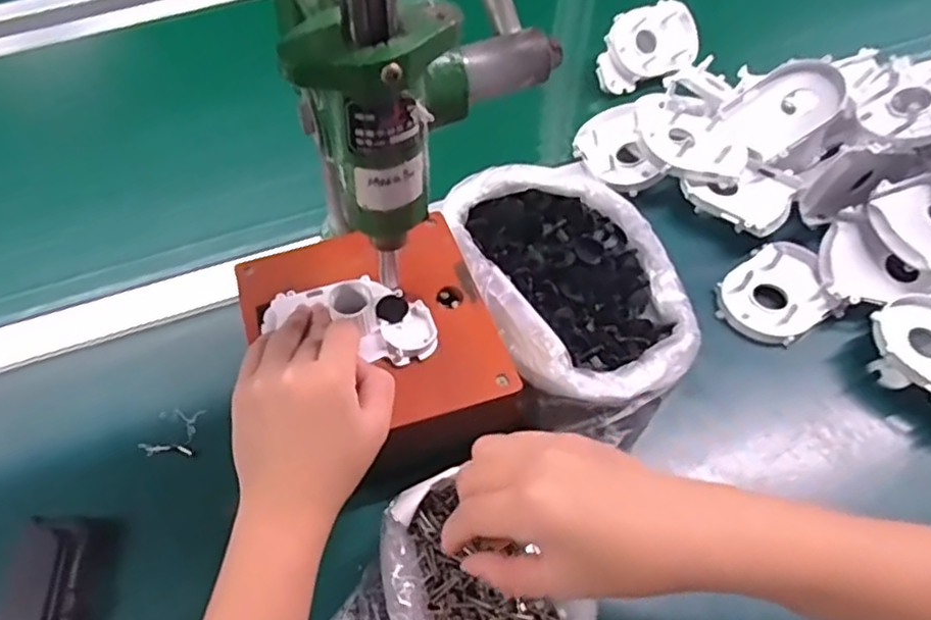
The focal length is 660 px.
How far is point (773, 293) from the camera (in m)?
0.47
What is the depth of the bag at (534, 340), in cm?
47.7
